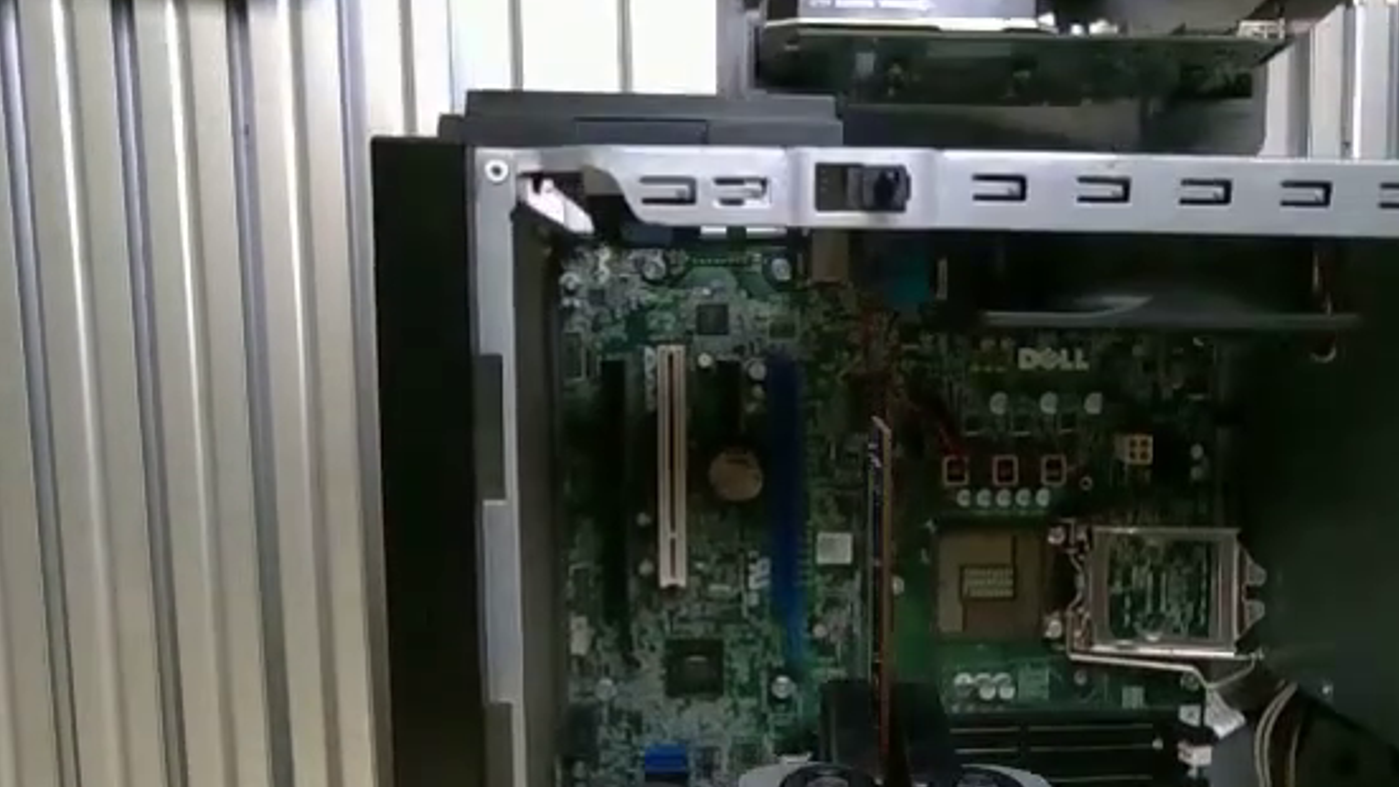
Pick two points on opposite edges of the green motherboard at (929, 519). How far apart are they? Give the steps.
Real size ≈ 24.7 cm
Edges: (564, 519), (1225, 519)
Size in the image = 1225 − 564 = 661 px
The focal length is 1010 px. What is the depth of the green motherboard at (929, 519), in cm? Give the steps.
Depth = focal length × real size ÷ size in the image = 1010 × 24.7 ÷ 661 = 37.7 cm
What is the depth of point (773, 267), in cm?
36.1
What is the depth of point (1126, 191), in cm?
21.0
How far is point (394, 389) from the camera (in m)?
0.208
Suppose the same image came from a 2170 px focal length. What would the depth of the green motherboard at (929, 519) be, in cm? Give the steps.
Depth = focal length × real size ÷ size in the image = 2170 × 24.7 ÷ 661 = 81.1 cm
